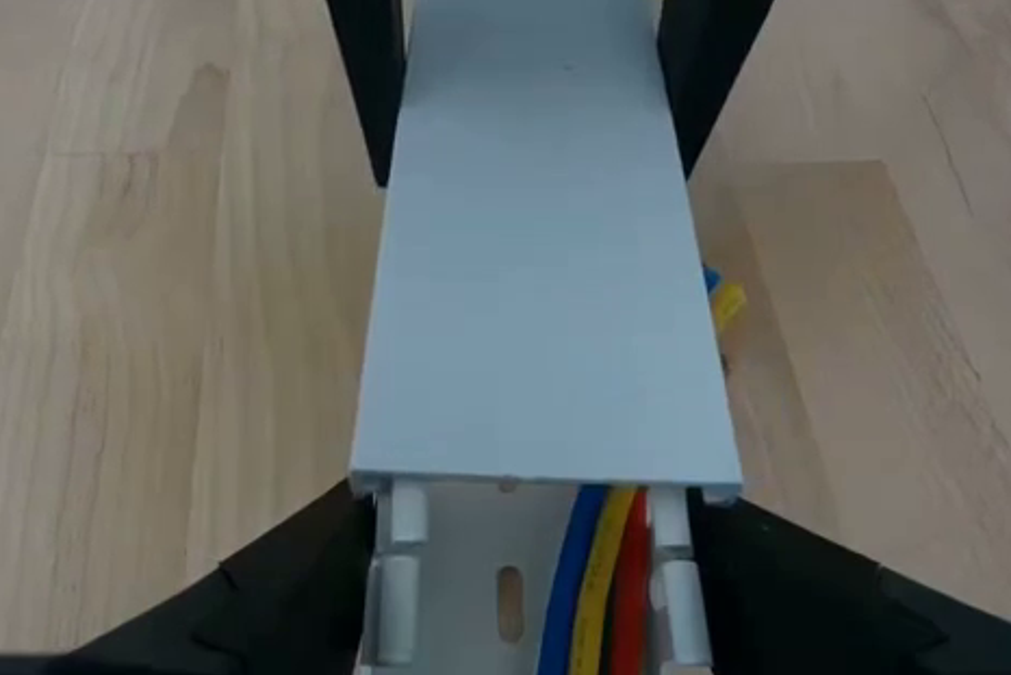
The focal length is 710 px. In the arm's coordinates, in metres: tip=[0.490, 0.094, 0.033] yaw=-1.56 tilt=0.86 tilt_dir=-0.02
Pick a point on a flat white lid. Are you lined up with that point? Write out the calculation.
Flat white lid: pixel (543, 248)
Spot straight below the gripper: (533, 508)
Error right in the picture ≈ 0.000 m
Error up in the picture ≈ 0.030 m
Picture right, in the arm's axes = (cos(yaw), sin(yaw)) = (cos(-1.56), sin(-1.56)) = (0.011, -1.000)
Picture up, in the arm's axes = (-sin(yaw), cos(yaw)) = (1.000, 0.011)
Move = error right × picture right + error up × picture up = 0.000 × (0.011, -1.000) + 0.030 × (1.000, 0.011) = (0.030, 0.000) m
New position = tip + move = (0.490, 0.094) + (0.030, 0.000) = (0.520, 0.094) m
Distance to move = √(0.030² + 0.000²) = 0.030 m
Lined up (within 0.02 m)? 0.030 ≥ 0.02, so no
